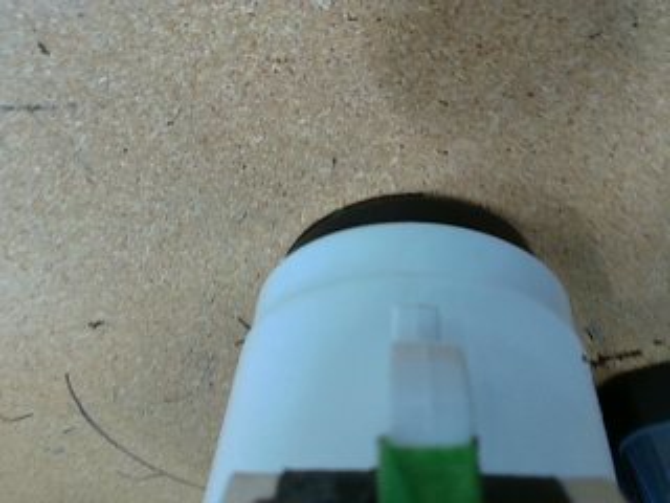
**What's the camera depth reading for pixel x=264, y=141? No need to be exact.**
About 237 millimetres.

**Give the depth of pixel x=51, y=42 relative to the camera. No need to be exact.**
About 210 millimetres.

**Pixel x=109, y=168 is how far from the camera? No need to be exact.**
About 247 millimetres.

